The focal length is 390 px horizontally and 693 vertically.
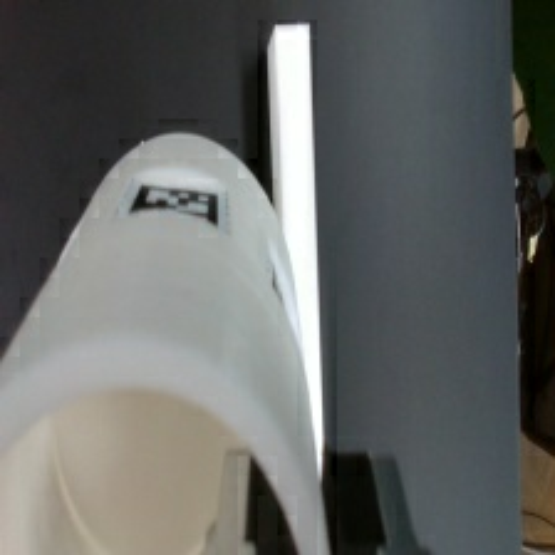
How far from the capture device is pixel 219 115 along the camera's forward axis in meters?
0.248

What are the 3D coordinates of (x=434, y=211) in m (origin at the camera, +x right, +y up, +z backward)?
(0.109, 0.024, -0.278)

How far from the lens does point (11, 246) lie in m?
0.227

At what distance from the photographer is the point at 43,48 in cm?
22.8

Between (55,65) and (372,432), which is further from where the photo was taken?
(372,432)

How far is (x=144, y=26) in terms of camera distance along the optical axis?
0.783 ft

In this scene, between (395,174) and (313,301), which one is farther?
(395,174)

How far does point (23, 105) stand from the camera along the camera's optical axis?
0.744 feet

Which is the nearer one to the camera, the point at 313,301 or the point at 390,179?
the point at 313,301

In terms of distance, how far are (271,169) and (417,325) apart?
12.1cm

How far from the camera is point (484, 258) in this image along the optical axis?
0.941 ft

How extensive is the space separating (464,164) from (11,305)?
0.979 feet

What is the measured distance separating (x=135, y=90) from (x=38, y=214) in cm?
6.9

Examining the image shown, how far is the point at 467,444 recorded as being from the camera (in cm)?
28.8

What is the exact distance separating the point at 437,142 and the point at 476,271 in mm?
61

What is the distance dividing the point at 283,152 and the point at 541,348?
1.253 metres

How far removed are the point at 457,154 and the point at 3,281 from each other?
29.6 cm

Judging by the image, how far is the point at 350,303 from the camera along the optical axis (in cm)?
26.9

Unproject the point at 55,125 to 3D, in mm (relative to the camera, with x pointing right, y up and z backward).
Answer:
(-132, 49, -230)

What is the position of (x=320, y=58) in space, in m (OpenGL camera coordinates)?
(0.026, 0.080, -0.260)

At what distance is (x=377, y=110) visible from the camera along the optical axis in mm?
268
